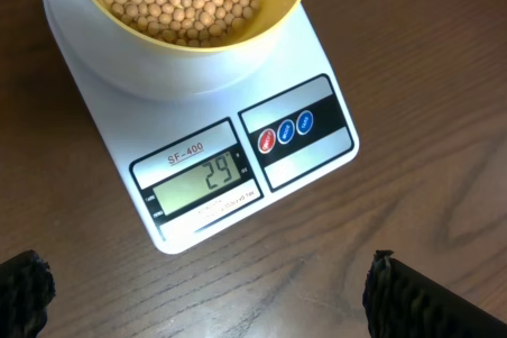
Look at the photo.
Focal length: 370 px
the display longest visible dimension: 52 millimetres
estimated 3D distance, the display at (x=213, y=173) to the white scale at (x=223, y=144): 19 millimetres
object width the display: 18 millimetres
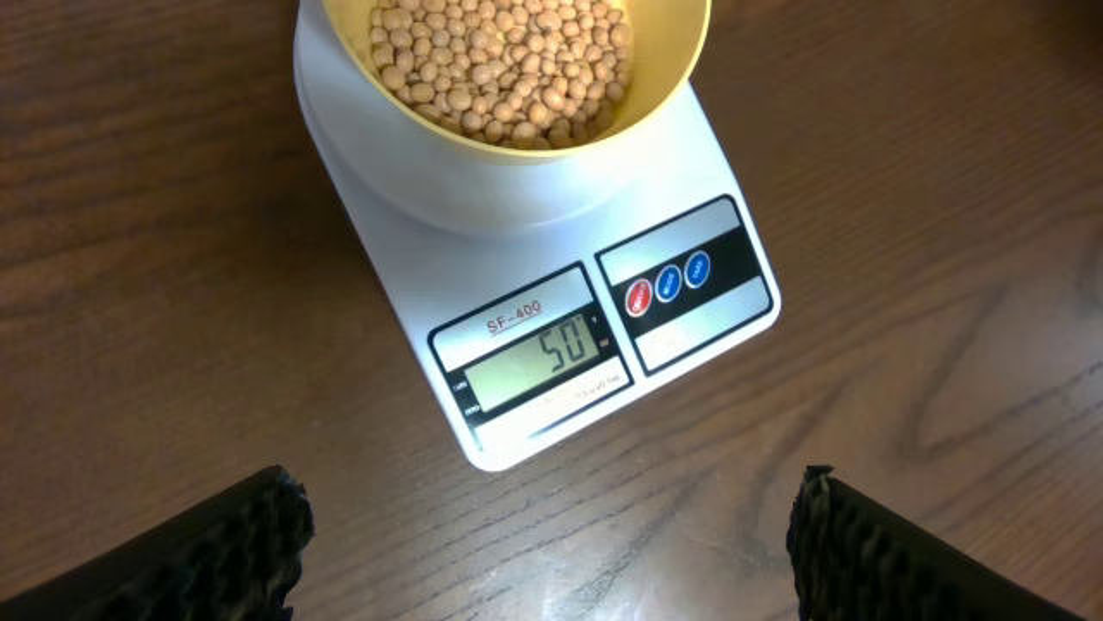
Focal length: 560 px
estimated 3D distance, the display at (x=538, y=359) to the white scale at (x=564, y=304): 24 millimetres
